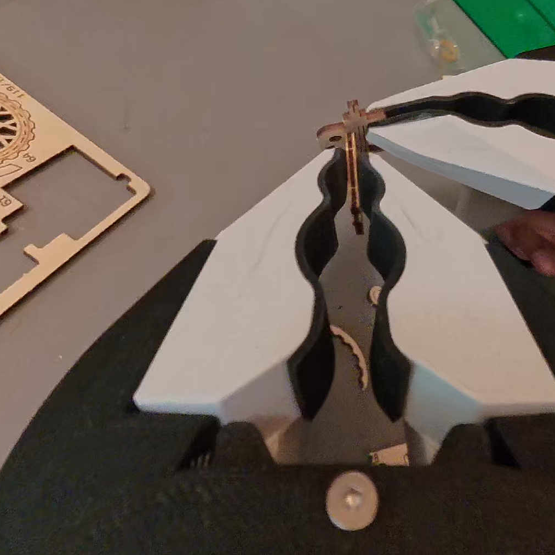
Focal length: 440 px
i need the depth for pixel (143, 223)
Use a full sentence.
From the lens, pixel (143, 223) is about 17.1 centimetres away.

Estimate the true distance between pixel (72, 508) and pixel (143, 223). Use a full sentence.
The distance from pixel (72, 508) to pixel (143, 223) is 11.9 centimetres.

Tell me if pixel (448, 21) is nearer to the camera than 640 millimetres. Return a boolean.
True

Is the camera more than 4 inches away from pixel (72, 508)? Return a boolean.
False

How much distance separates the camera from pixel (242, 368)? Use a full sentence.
Seen from the camera, pixel (242, 368) lies at a depth of 7.5 centimetres.

